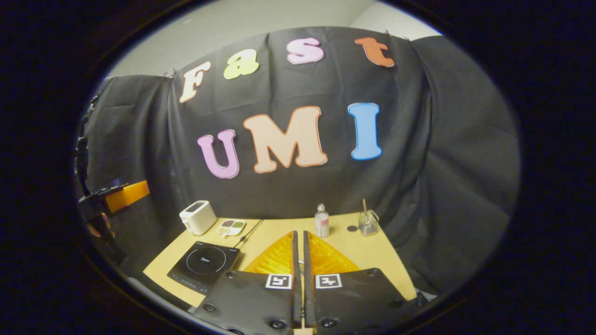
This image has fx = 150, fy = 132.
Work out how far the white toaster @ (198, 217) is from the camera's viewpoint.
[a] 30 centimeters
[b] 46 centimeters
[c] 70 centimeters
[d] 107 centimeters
c

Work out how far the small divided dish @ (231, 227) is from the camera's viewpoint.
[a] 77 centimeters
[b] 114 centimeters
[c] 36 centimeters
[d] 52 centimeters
a

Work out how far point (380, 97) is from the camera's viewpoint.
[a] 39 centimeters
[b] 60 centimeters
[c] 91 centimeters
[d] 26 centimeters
b

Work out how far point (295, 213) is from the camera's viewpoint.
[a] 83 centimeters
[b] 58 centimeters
a

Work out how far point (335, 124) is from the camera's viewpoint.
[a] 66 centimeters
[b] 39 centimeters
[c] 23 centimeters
a

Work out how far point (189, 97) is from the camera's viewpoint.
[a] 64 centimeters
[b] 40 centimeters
a

